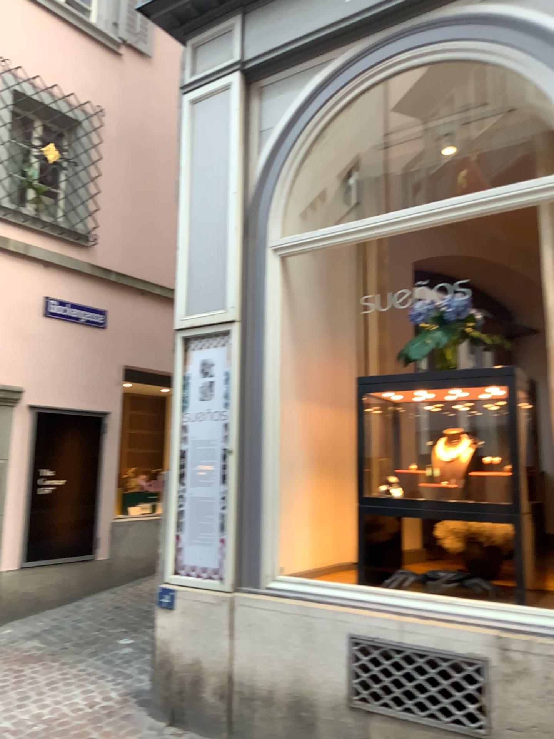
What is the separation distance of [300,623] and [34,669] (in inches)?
88.6

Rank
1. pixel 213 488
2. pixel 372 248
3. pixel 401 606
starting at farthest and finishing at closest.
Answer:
pixel 372 248, pixel 213 488, pixel 401 606

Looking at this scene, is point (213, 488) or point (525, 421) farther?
point (213, 488)

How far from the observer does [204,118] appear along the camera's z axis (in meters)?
4.20

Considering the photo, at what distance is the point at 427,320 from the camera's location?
3.53 meters

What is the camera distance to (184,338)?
390cm

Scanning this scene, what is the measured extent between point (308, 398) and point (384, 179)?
173 centimetres

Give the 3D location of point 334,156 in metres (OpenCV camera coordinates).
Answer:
(0.39, -1.35, 4.02)

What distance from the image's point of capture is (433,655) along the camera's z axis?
2816 millimetres

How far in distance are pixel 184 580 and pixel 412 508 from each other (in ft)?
4.76

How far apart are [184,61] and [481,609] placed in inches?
159

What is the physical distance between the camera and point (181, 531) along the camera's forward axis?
3.90 meters

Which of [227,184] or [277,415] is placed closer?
[277,415]

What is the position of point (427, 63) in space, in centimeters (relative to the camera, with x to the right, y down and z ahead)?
(84, -166, 340)

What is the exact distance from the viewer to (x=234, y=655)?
3400 mm

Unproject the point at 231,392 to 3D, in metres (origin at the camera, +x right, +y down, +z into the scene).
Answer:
(-0.27, 0.19, 3.73)

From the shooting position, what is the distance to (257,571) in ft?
11.8

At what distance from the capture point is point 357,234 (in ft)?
11.6

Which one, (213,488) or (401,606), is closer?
(401,606)

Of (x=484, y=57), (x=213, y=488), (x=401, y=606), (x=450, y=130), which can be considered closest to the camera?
(x=401, y=606)

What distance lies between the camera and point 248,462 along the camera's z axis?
3639 mm

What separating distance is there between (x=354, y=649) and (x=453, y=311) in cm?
190

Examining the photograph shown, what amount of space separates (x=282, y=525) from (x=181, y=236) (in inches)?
78.0
